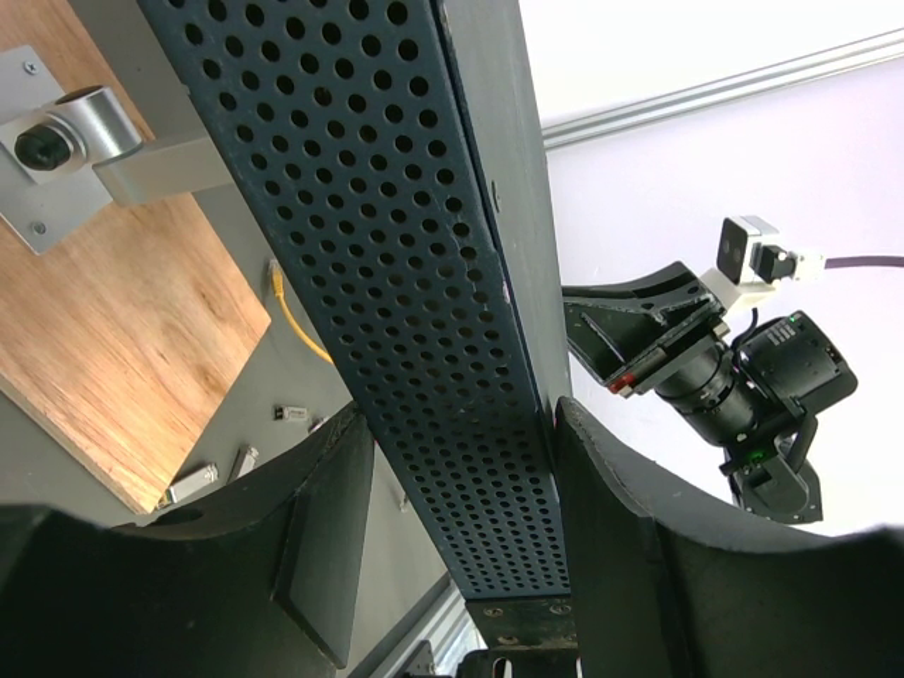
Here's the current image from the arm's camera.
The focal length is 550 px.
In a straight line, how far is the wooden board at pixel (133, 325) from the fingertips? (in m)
0.335
